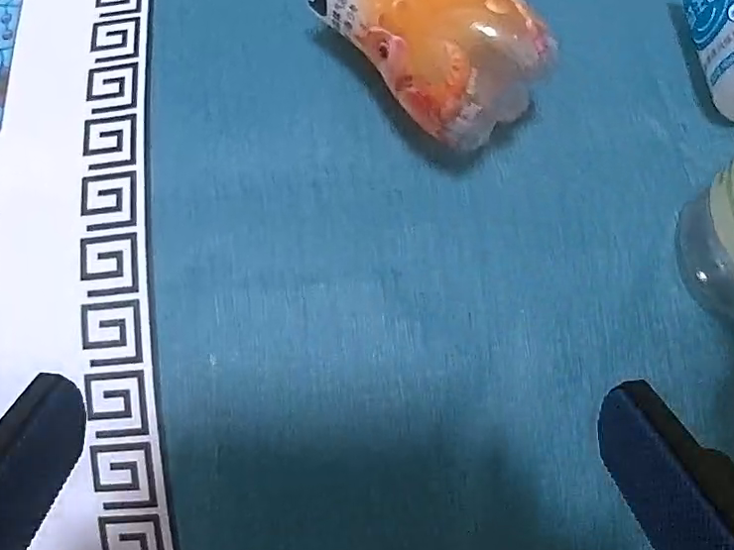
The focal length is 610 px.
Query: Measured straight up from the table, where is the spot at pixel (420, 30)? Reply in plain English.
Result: Its height is 0.049 m.
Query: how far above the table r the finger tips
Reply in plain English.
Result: I'd estimate 0.073 m.
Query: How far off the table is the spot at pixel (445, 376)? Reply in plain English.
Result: It's 0.000 m up.
